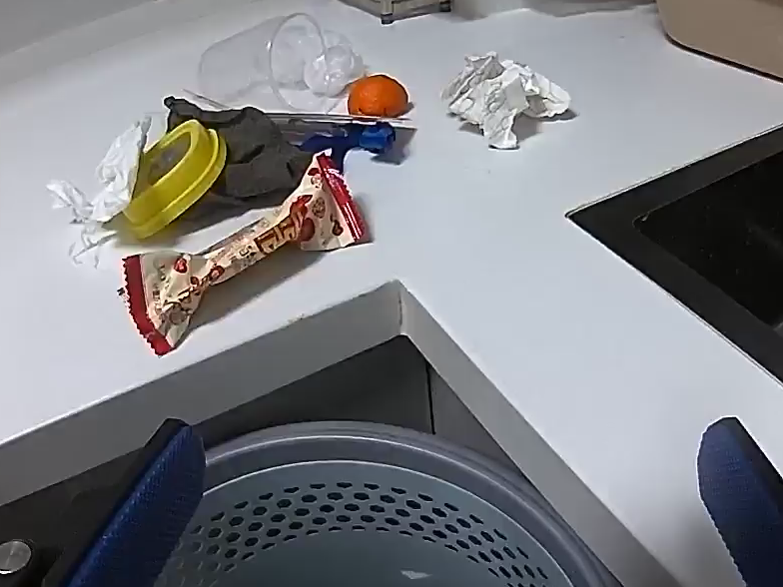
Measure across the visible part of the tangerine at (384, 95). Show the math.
Physical size ≈ 4.2 cm
Opposite edges: (348, 95), (408, 95)
Size in the image = 408 − 348 = 60 px
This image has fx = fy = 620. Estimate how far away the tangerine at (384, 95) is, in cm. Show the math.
Distance = focal length × physical size / size in the image = 620 × 4.2 / 60 = 43.4 cm
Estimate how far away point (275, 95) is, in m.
0.456
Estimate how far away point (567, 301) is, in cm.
26.6
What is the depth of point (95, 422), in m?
0.229
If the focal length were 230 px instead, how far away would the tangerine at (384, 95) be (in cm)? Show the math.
Distance = focal length × physical size / size in the image = 230 × 4.2 / 60 = 16.1 cm
